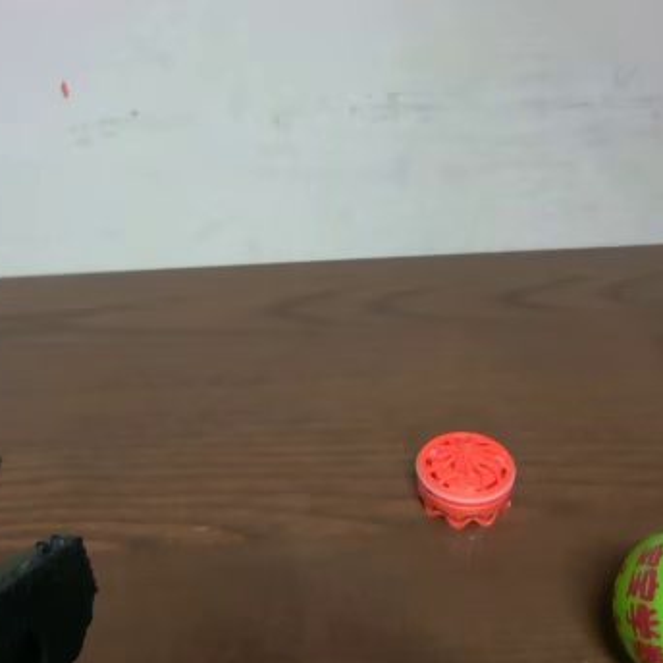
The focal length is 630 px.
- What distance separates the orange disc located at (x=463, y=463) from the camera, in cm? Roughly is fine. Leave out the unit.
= 33
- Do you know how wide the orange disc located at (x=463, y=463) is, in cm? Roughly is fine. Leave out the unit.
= 5
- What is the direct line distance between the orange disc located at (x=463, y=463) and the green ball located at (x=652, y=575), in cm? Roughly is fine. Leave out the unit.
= 12
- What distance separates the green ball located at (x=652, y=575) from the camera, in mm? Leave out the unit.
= 232
